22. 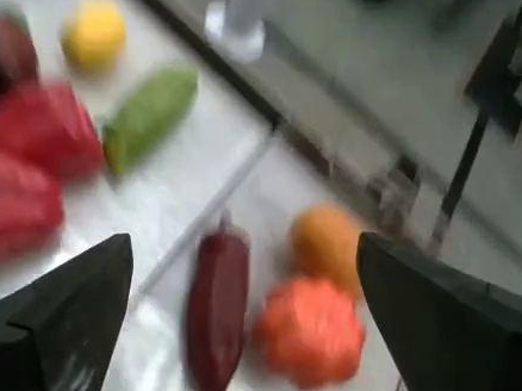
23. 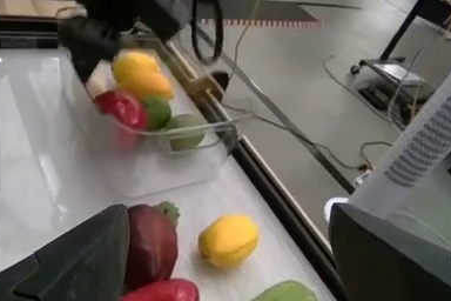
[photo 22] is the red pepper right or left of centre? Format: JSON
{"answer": "left"}
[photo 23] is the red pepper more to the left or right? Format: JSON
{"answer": "left"}
